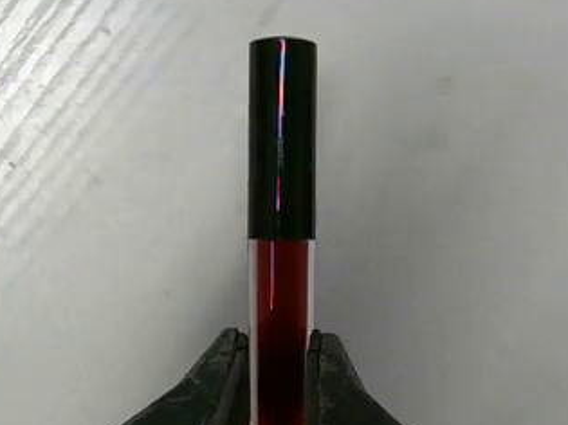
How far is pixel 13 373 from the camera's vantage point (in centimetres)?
18.3

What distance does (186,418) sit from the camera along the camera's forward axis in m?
0.095

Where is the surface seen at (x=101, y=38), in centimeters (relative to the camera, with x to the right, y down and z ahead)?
(-4.6, -4.4, 18.4)

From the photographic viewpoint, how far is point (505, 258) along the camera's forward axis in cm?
20.8

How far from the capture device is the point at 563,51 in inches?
8.18

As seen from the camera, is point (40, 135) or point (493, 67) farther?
point (493, 67)

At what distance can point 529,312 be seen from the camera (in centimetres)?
21.0

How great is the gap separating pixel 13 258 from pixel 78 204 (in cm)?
2.1

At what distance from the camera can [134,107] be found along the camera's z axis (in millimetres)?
186

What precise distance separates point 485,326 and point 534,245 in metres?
0.028

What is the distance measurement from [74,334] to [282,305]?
0.251 ft

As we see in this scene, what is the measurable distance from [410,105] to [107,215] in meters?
0.088

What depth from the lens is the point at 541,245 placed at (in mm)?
210

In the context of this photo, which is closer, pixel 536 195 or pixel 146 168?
pixel 146 168

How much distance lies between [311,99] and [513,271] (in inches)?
4.05

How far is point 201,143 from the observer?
0.190 meters

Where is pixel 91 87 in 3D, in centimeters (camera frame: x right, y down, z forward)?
(-4.9, -3.1, 18.4)

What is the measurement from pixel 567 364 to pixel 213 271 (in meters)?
0.114

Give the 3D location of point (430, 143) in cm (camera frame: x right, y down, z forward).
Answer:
(4.1, -1.9, 20.2)

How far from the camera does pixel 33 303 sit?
0.602 ft
